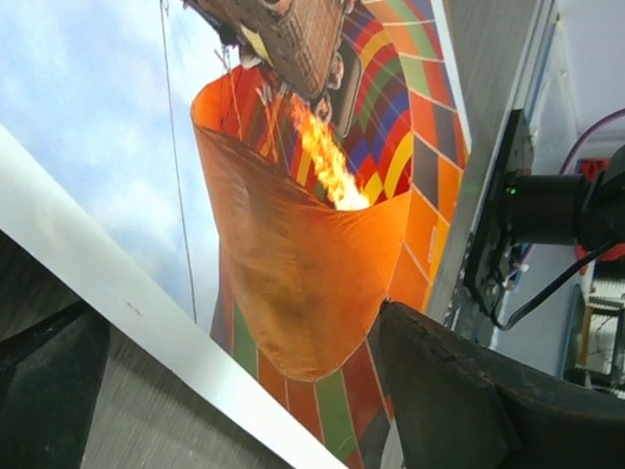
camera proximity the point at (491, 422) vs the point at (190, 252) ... the point at (491, 422)
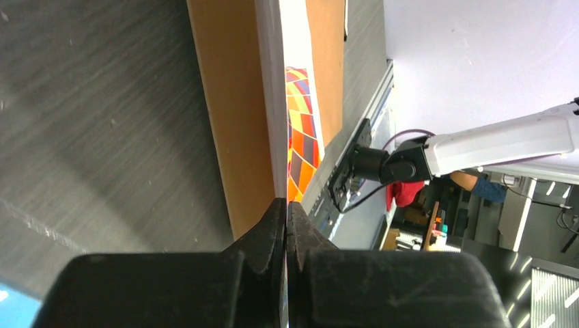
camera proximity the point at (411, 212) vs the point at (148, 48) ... the point at (148, 48)
